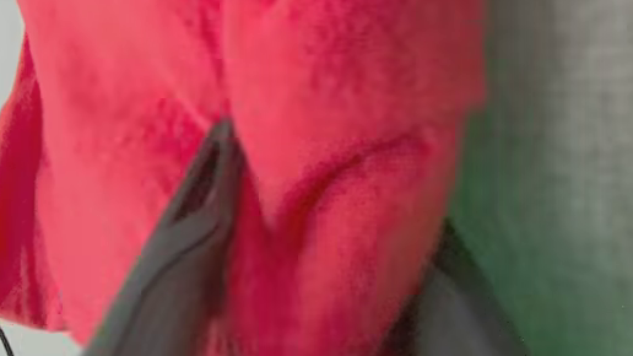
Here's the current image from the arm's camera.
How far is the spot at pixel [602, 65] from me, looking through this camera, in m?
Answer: 0.072
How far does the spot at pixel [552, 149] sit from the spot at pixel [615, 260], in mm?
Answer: 16
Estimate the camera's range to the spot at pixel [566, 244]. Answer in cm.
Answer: 8.6
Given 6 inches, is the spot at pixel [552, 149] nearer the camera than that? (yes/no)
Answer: Yes.
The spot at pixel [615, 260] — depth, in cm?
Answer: 8.0
